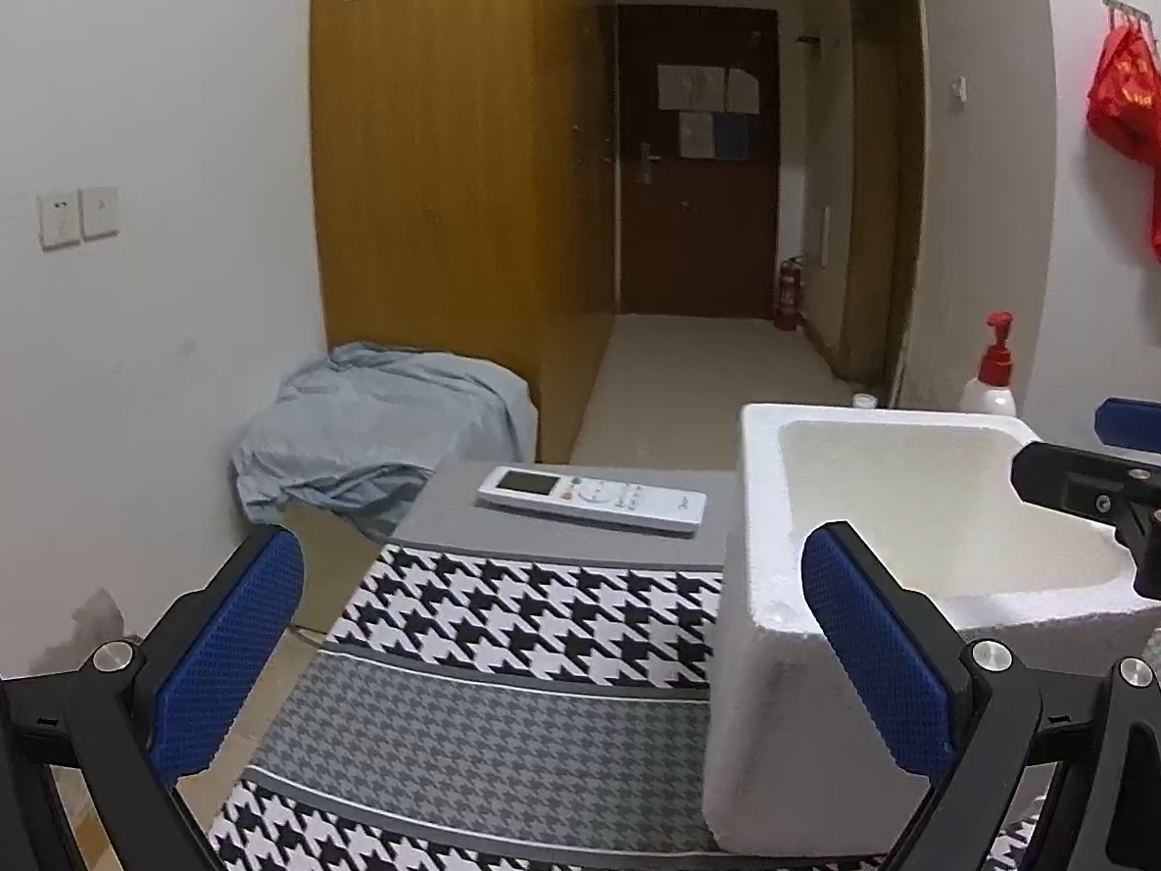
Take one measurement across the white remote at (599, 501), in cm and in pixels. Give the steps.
Real size ≈ 19.7 cm
Opposite edges: (479, 485), (703, 516)
Size in the image = √((703 − 479)² + (516 − 485)²) = 226 px
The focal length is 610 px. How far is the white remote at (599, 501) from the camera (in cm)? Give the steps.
Distance from the camera = focal length × real size / size in the image = 610 × 19.7 / 226 = 53.2 cm
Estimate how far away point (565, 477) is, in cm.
53.3
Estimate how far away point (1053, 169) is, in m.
1.015
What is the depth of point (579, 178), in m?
2.113
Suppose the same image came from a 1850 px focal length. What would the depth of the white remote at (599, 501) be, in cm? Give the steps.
Distance from the camera = focal length × real size / size in the image = 1850 × 19.7 / 226 = 161.3 cm
